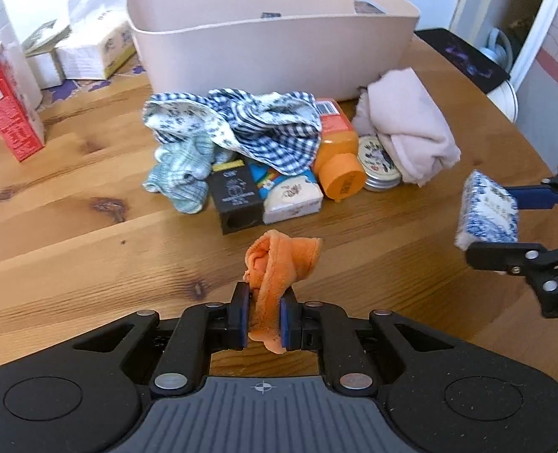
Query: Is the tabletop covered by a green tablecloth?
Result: No, it's bare wood.
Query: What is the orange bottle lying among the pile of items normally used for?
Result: It is normally used for holding and dispensing its contents.
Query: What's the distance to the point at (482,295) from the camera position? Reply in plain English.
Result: The depth is 24 cm.
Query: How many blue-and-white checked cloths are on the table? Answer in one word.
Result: One
